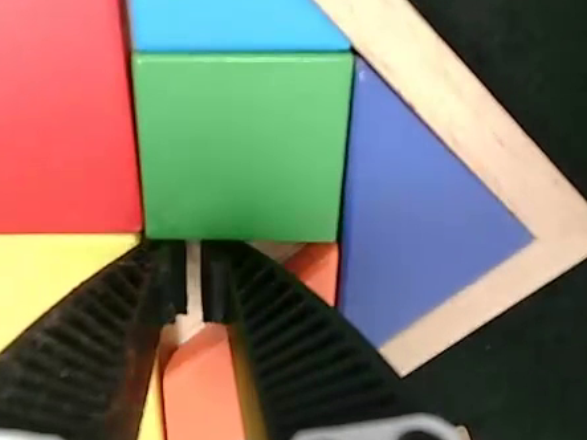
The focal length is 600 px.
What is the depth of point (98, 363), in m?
0.093
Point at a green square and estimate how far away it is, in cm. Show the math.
Position in the image: (244, 142)
Opposite edges: (139, 147), (345, 147)
Apparent size = 345 - 139 = 206 px
Actual size ≈ 4.0 cm
Depth = focal length · actual size / apparent size = 600 · 4.0 / 206 = 11.7 cm
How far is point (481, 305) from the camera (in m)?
0.131
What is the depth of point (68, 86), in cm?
11.7
